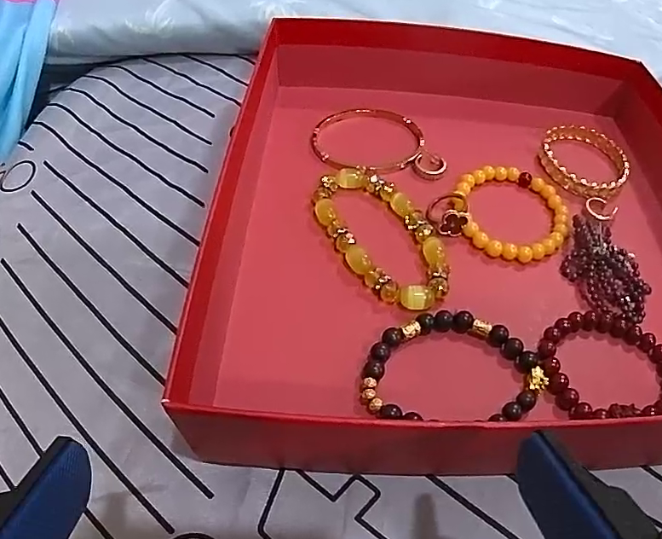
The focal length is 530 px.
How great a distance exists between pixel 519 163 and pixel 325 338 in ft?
0.52

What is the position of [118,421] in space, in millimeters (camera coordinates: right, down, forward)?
(-79, 57, 180)

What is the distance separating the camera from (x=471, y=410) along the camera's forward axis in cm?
18.5

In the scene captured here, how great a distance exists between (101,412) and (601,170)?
0.29 meters

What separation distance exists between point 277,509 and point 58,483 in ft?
0.30

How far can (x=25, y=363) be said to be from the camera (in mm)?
191

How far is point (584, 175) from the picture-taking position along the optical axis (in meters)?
0.27

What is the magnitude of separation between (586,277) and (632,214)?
0.07m

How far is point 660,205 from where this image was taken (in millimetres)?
262

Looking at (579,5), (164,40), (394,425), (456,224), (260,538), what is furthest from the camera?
(579,5)

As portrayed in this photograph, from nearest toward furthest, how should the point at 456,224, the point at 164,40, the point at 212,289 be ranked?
the point at 212,289 < the point at 456,224 < the point at 164,40

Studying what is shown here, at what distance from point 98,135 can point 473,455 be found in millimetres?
270

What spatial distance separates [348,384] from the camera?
0.19 metres

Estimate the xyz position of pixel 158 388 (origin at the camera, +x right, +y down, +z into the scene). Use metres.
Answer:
(-0.066, 0.046, 0.190)

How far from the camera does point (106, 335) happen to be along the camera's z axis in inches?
8.01

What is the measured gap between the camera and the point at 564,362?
0.20m

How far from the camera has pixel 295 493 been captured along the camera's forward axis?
0.17 m

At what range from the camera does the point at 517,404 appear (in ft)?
0.59

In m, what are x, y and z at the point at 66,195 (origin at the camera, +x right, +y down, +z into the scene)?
(-0.142, -0.041, 0.255)

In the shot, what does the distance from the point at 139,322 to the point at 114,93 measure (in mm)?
190

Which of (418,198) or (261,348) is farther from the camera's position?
(418,198)

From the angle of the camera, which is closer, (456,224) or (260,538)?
(260,538)

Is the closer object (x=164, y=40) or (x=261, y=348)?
(x=261, y=348)
